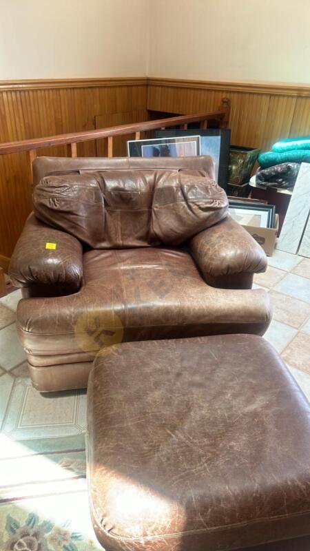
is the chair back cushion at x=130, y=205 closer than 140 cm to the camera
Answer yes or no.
no
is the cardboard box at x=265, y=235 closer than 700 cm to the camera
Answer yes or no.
yes
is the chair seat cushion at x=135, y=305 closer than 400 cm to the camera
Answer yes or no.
yes
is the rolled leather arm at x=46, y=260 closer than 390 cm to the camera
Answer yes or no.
yes
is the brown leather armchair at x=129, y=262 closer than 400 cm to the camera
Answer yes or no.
yes
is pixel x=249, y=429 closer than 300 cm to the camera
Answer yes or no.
yes
